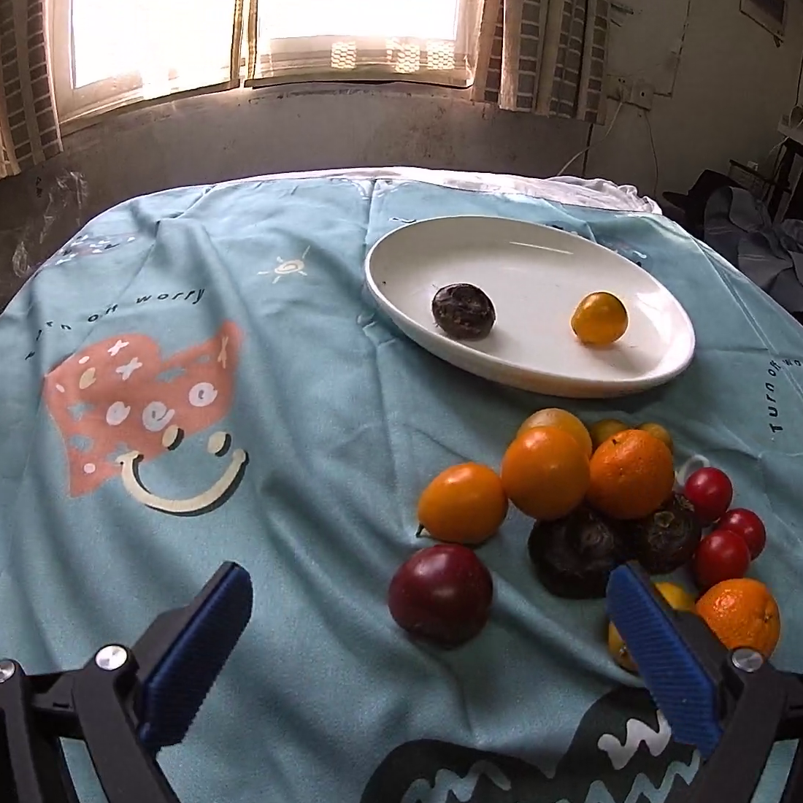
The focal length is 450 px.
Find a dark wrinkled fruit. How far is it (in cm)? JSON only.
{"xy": [462, 309], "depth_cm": 28.0}
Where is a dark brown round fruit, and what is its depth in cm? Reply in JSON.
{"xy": [669, 533], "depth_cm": 18.5}
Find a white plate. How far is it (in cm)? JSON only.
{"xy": [535, 272], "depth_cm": 37.8}
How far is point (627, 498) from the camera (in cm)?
18.3
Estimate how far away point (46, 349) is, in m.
0.228
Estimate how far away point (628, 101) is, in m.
0.917
